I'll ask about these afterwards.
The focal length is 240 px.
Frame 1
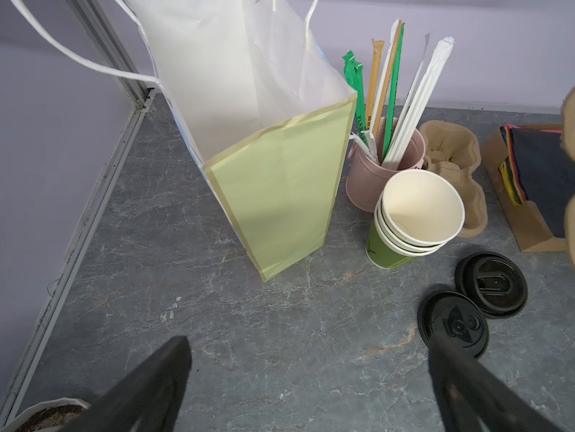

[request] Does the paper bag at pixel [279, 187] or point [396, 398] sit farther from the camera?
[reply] point [396, 398]
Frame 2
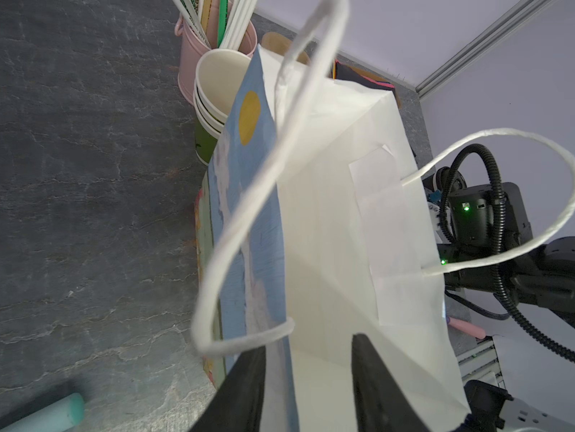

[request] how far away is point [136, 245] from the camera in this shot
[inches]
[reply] 12.7
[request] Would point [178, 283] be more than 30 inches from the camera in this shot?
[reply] no
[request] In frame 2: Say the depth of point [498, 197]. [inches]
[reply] 9.7
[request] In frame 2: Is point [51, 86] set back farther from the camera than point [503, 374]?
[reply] no
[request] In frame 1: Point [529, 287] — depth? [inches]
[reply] 13.9
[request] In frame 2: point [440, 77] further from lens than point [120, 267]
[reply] yes
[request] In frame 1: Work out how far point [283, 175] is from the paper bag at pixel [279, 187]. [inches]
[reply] 0.5
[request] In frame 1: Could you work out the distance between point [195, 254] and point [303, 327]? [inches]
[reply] 7.9
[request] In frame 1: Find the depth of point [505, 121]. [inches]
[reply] 19.4
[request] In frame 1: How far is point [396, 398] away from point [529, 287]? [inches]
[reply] 10.5
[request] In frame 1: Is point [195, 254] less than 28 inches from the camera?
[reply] yes
